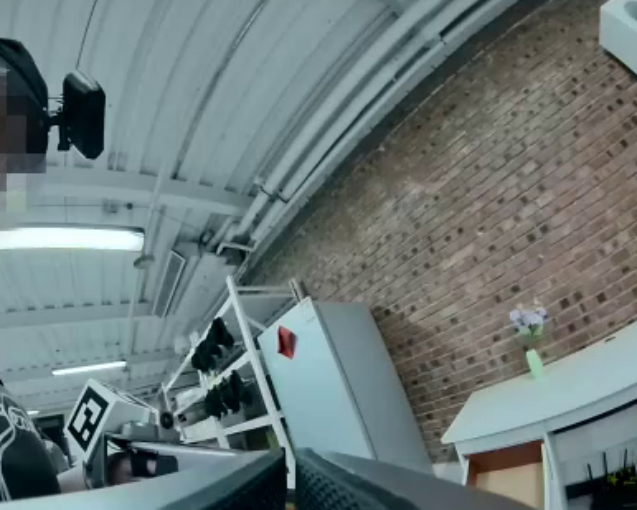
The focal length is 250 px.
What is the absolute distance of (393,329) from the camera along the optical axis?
1.598 m

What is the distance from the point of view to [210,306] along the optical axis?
3188 millimetres

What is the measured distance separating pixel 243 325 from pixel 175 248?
1.311m

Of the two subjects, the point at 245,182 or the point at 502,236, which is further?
the point at 245,182

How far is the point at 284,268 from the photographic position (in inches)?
95.73

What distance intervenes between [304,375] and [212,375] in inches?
48.80

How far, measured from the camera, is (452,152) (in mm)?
1501

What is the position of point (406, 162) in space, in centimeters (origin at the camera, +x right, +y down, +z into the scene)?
(59.9, -64.5, 171.6)

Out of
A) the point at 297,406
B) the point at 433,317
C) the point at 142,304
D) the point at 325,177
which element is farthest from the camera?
the point at 142,304

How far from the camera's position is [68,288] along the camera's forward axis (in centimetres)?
201.3

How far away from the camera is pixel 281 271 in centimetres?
245.8

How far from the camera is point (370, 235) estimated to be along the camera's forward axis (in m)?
1.831

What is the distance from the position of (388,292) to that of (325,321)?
61.6 cm

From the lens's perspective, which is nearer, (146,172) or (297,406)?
(297,406)

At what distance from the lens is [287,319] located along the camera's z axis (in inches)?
53.00

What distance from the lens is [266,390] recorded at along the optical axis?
1346 millimetres

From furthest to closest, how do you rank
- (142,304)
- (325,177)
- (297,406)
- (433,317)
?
(142,304)
(325,177)
(433,317)
(297,406)

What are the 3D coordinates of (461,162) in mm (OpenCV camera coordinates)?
(858, -591, 1462)

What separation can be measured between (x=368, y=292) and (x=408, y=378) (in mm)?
652

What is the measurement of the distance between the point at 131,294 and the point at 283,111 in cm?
274.2

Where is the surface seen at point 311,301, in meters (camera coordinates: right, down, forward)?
(-0.036, 0.233, 1.257)

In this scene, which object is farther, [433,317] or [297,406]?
[433,317]

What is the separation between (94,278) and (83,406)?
302.8 cm
